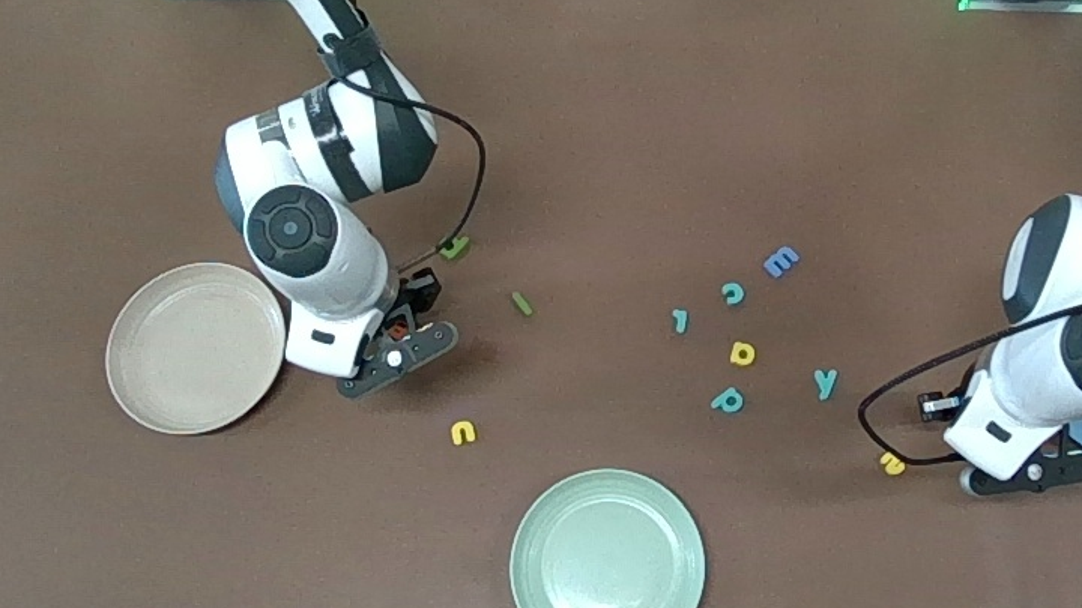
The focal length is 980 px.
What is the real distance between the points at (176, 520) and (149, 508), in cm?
3.3
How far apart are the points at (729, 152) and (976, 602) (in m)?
0.579
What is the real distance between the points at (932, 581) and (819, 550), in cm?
12.1
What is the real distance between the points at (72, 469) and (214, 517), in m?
0.170
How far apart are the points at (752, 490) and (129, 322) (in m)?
0.723
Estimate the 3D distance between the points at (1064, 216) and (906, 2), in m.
0.610
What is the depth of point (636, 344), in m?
1.109
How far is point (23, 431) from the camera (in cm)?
107.8
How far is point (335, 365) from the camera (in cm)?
88.5
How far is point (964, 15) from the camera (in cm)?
125.5
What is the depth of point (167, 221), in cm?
116.1
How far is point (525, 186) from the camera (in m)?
1.177
